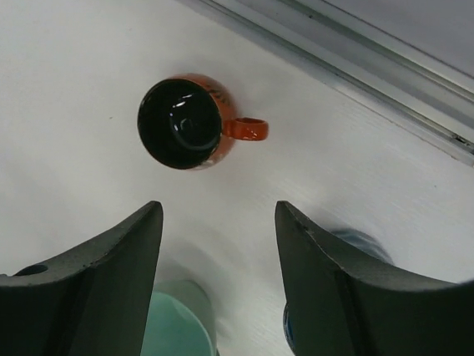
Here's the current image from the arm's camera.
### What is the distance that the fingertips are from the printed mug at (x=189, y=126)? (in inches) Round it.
I'd put it at 7 inches.

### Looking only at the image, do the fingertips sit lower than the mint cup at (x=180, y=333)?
No.

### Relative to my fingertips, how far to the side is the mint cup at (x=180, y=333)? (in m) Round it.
From here, 0.04 meters to the left.

